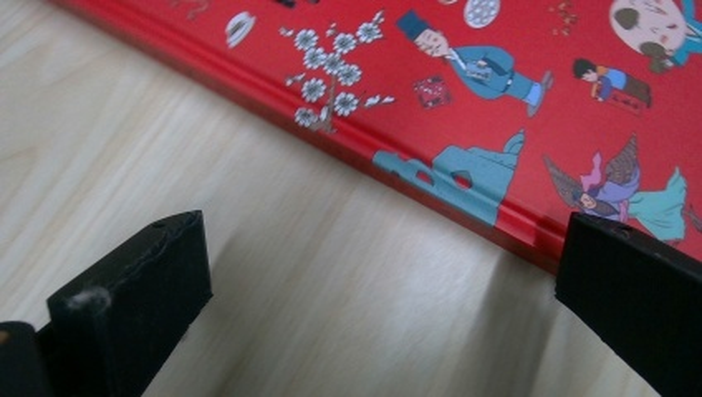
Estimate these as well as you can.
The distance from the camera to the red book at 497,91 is 98 mm.
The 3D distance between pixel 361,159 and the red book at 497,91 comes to 42 mm.
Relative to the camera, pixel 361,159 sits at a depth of 102 mm.
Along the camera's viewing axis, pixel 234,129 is 109 mm out.
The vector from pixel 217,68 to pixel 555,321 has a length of 119 mm.
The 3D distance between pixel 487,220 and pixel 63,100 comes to 131 mm.
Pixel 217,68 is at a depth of 105 mm.
